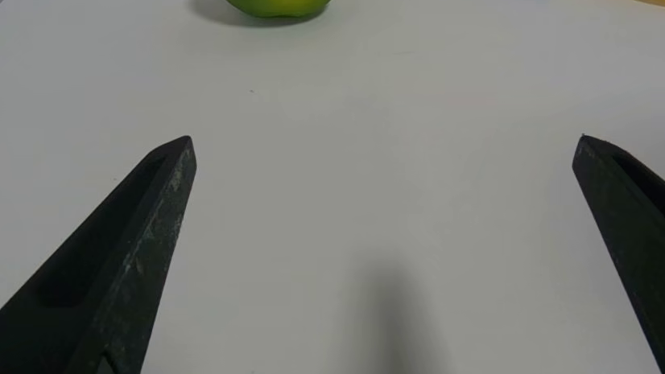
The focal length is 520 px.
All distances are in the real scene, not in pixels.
straight-line distance point x=660, y=3 to point x=547, y=242: 22.6 cm
farthest of point x=167, y=211 and point x=660, y=3: point x=660, y=3
viewer distance to point x=547, y=242: 22.1 cm
point x=351, y=366 distance to camera: 19.1 cm
point x=488, y=165 depth: 25.1 cm
real distance point x=330, y=6 to point x=167, y=211: 27.9 cm
d_depth(point x=330, y=6, point x=3, y=152): 7.9 cm
